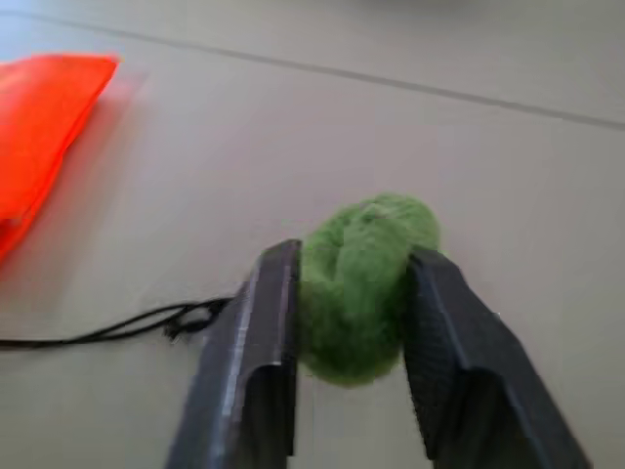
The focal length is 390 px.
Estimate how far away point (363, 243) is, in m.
0.083
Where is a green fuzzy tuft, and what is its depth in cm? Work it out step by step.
Position in the image: (354, 258)
Edge pixels: (302, 264), (405, 302)
Span in the image = sqrt((405 - 302)**2 + (302 - 264)**2) = 110 px
Physical span ~ 2.4 cm
Distance from the camera = focal length * physical span / span in the image = 390 * 2.4 / 110 = 8.5 cm
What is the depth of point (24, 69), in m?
0.255
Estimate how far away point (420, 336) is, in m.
0.073
